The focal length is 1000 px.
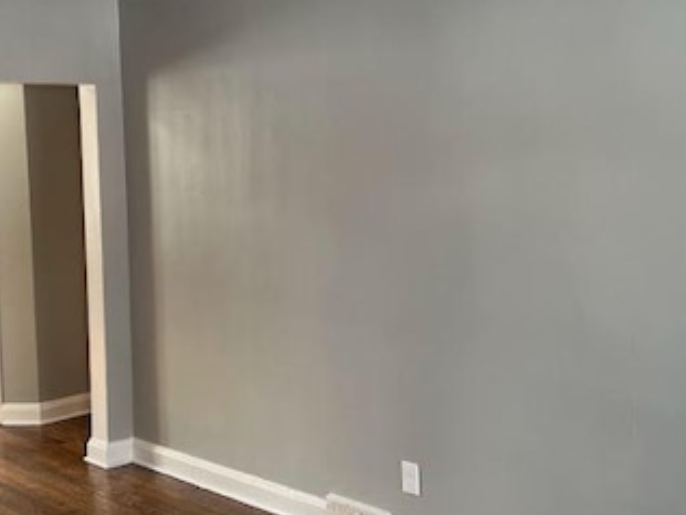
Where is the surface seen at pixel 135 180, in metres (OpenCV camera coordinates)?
(-1.05, -0.39, 4.96)

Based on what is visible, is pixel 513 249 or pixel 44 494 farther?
pixel 44 494

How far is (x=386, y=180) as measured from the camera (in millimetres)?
3844

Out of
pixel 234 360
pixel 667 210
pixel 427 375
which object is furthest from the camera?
pixel 234 360

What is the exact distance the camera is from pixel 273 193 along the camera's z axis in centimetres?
429

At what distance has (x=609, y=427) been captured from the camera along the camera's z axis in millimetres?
3318

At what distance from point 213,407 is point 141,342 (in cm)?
60

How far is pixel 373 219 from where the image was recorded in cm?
390

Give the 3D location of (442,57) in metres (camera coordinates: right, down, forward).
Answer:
(0.35, -0.72, 3.62)

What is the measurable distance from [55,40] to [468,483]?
2.78 metres

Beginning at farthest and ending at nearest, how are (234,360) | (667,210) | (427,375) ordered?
1. (234,360)
2. (427,375)
3. (667,210)

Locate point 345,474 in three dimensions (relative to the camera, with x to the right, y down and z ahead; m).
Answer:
(0.00, 0.90, 4.15)

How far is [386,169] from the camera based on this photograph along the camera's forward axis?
3.84 metres

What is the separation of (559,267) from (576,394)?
1.40 feet

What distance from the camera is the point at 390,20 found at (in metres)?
3.77

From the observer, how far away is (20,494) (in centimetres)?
462

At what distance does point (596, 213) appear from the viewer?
327 cm

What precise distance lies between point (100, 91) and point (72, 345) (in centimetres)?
186

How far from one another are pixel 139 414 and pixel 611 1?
123 inches

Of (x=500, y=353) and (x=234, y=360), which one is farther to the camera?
(x=234, y=360)

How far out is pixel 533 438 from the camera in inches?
139

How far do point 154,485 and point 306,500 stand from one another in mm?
886

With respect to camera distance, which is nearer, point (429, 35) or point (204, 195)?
point (429, 35)
